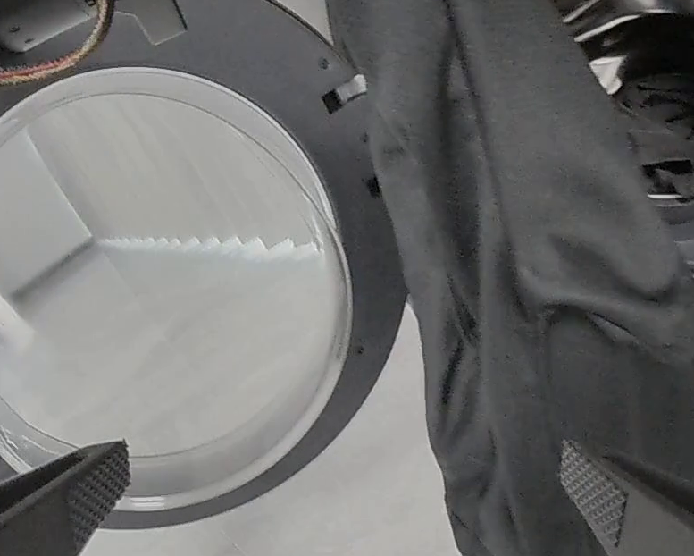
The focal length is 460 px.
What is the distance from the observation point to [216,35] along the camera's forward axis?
29.7 cm

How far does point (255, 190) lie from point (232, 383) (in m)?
0.170

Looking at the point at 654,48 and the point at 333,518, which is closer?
the point at 654,48

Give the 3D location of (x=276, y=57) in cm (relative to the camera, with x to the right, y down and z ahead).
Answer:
(-5.3, -16.5, 31.9)

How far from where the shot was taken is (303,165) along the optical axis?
0.349 metres

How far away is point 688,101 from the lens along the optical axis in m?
0.390

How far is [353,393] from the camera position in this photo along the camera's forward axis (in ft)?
1.382

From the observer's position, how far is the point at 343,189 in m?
0.368

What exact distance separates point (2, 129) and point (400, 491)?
0.635 metres

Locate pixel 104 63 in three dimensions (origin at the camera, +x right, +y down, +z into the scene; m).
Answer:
(-0.168, -0.145, 0.272)

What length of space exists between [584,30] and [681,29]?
0.120m

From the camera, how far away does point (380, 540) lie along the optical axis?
0.586 metres

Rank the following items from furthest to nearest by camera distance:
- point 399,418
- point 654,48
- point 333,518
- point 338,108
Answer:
point 399,418 → point 333,518 → point 654,48 → point 338,108

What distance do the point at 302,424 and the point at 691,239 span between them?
317 millimetres

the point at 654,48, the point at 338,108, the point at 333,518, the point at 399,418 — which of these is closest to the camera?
the point at 338,108

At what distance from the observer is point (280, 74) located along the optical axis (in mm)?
323

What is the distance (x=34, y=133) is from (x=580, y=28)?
595 mm

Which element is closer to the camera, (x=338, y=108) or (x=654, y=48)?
(x=338, y=108)

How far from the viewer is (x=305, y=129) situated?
34.3 cm

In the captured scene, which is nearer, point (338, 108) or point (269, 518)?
point (338, 108)

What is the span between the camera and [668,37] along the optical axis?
1.380ft

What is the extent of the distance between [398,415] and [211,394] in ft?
1.454

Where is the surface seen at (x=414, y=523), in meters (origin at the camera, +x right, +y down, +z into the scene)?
(0.090, 0.328, 0.584)
